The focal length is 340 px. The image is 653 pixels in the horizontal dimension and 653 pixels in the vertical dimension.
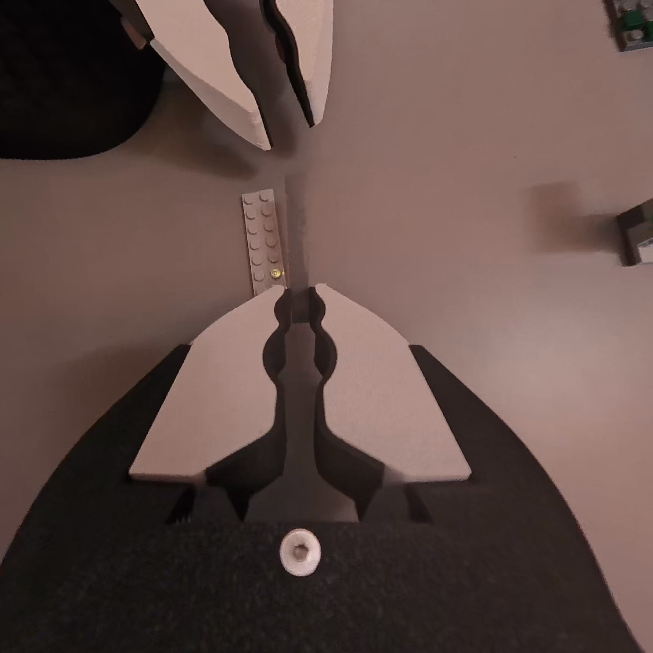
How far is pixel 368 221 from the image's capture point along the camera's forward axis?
16.9 cm

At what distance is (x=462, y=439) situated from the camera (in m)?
0.073

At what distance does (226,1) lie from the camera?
0.609 feet

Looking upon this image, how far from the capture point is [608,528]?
0.151 metres

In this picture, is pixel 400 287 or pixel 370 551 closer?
pixel 370 551

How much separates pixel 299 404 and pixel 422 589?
114mm

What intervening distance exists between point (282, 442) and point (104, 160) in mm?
192

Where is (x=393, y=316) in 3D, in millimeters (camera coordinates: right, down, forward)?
(31, -5, 163)

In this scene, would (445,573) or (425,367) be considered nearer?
(445,573)

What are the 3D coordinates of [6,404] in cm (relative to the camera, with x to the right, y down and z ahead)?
(-16.1, 3.9, 16.2)

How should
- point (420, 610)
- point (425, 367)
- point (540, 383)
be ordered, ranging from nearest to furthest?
point (420, 610), point (425, 367), point (540, 383)

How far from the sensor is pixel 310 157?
17.3 cm

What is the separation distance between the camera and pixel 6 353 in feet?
0.543

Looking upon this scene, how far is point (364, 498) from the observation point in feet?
0.244

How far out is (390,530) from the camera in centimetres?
5.4

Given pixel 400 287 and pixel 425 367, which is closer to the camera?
pixel 425 367

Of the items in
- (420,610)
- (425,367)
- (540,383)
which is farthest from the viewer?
(540,383)

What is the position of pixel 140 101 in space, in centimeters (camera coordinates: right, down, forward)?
(-10.0, -12.1, 17.1)

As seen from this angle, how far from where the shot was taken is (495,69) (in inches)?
6.91

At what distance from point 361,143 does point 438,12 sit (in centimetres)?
8.5

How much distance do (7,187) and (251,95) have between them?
0.518 feet

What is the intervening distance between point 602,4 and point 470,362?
0.640ft

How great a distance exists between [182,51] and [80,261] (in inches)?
4.56
